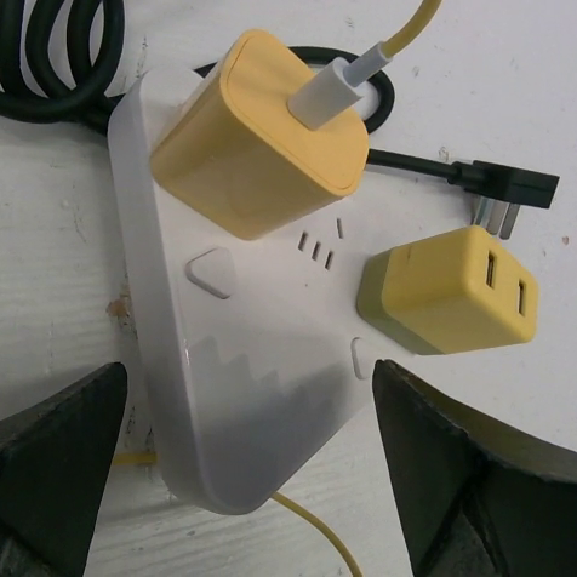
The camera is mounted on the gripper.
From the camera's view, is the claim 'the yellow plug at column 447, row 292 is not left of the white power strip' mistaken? No
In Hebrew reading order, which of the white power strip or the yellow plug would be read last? The white power strip
